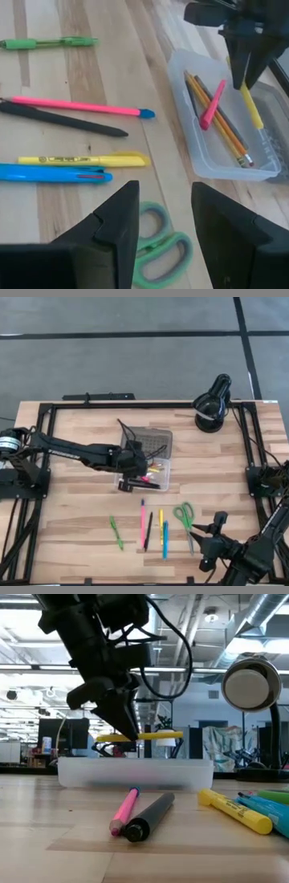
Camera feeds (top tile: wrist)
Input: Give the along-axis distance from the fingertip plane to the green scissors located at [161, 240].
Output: around 112 mm
